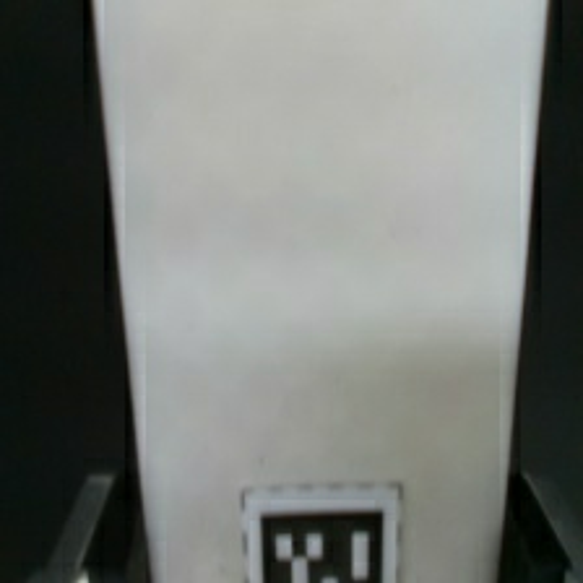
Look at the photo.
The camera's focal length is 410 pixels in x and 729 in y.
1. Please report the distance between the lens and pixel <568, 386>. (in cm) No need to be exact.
25 cm
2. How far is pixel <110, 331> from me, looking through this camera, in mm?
234 mm
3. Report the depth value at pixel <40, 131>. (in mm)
216 mm
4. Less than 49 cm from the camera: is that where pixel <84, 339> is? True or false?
True
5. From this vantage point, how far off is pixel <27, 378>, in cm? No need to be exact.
24 cm
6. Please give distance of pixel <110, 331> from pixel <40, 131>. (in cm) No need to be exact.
7 cm
